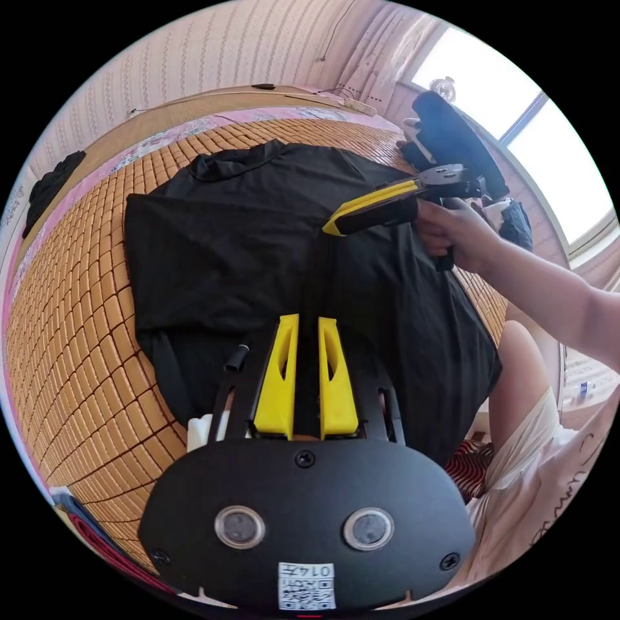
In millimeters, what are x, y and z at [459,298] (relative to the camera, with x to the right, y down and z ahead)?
(259, -33, 256)

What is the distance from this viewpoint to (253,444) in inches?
1.90

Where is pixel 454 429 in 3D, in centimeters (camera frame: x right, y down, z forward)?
(21.3, 16.8, 19.0)

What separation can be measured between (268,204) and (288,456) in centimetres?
27.3

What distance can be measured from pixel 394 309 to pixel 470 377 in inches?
7.42

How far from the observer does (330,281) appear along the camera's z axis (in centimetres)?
20.3

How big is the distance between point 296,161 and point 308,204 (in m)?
0.13

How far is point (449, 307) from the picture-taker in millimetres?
242

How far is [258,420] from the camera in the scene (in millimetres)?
61

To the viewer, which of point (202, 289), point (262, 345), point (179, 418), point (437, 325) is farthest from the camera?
point (437, 325)

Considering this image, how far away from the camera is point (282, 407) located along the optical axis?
0.217ft

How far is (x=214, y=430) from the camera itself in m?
0.06

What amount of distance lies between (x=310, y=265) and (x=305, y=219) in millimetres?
78

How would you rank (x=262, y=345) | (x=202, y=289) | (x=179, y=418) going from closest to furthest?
1. (x=262, y=345)
2. (x=179, y=418)
3. (x=202, y=289)

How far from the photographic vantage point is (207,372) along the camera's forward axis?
0.15 metres

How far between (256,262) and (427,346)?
238 millimetres

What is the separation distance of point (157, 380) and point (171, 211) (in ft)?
0.72

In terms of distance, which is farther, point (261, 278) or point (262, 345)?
point (261, 278)

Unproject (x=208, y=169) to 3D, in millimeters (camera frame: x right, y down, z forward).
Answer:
(-172, -244, 209)

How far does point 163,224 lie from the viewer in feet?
0.57

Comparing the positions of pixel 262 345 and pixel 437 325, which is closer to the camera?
pixel 262 345

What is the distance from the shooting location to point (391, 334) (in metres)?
0.20

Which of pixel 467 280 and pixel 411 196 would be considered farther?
pixel 467 280
